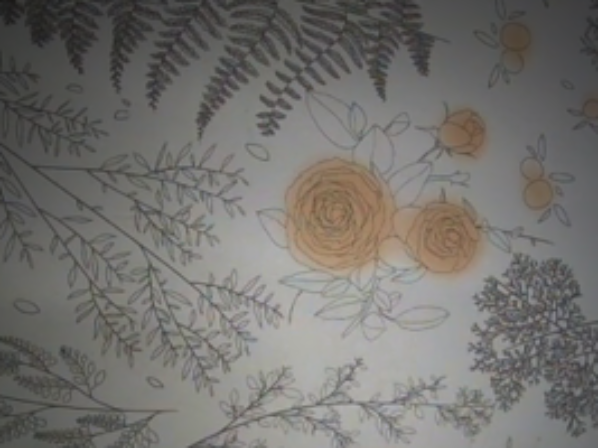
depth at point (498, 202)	26.2 cm
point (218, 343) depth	23.7 cm
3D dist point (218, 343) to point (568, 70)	17.1 cm
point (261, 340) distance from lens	24.0 cm
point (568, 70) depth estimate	27.0 cm
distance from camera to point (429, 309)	25.4 cm
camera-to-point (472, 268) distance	25.8 cm
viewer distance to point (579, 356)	26.8 cm
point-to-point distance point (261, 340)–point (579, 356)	12.6 cm
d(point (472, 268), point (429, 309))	2.3 cm
